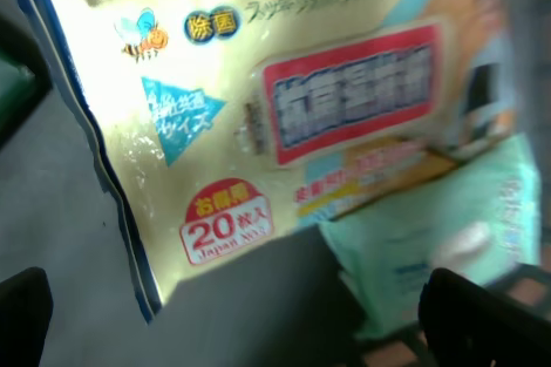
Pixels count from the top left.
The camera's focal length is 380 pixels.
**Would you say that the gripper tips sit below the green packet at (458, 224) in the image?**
Yes.

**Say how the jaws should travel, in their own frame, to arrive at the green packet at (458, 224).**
It's 116 mm right, 46 mm down and 90 mm forward.

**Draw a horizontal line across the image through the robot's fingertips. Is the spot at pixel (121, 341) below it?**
Yes.

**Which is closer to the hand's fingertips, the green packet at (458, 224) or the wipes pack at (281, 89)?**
Go with the wipes pack.

